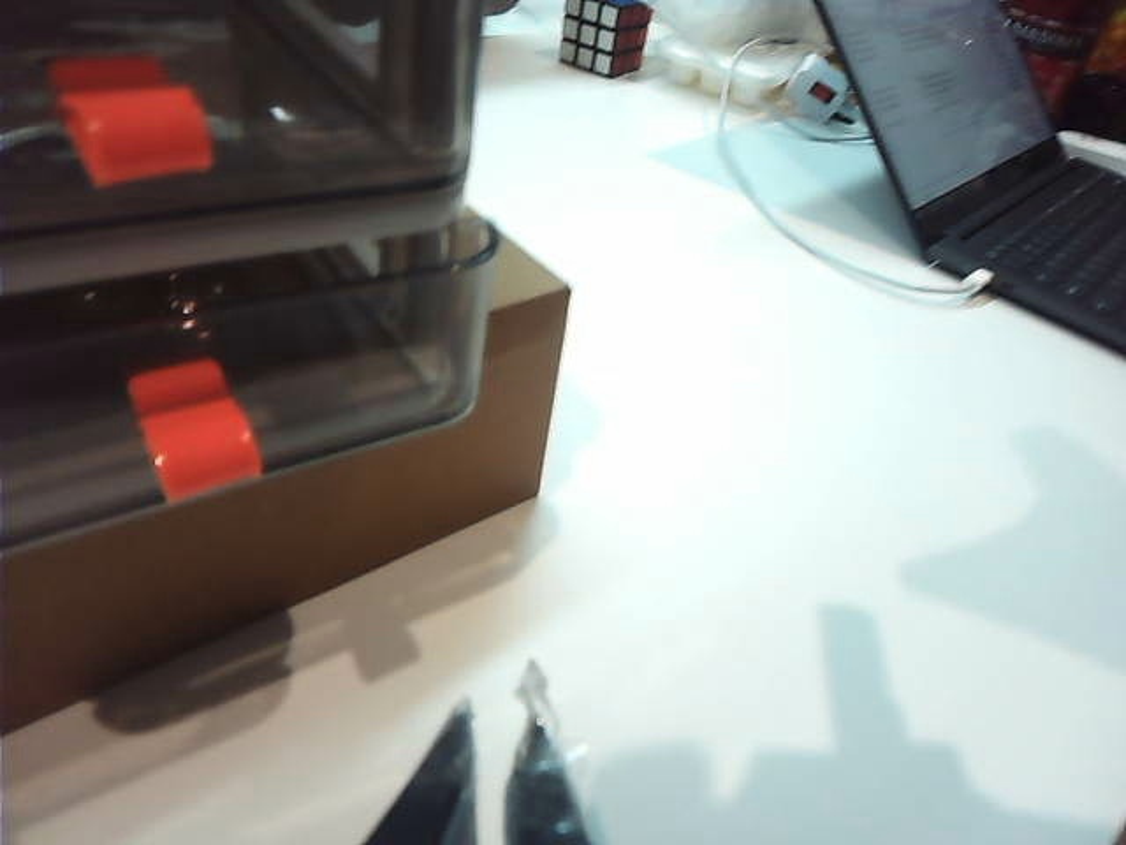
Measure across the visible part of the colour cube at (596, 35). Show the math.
Real size ~ 7.8 cm
Edge pixels: (564, 31), (644, 41)
Size in pixels = sqrt((644 - 564)**2 + (41 - 31)**2) = 81 px
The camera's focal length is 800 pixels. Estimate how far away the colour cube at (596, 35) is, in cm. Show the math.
Depth = focal length * real size / size in pixels = 800 * 7.8 / 81 = 77.0 cm
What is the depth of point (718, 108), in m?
0.727
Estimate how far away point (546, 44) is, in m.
0.821
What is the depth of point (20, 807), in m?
0.200
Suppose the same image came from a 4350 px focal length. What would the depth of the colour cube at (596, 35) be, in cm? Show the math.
Depth = focal length * real size / size in pixels = 4350 * 7.8 / 81 = 418.9 cm
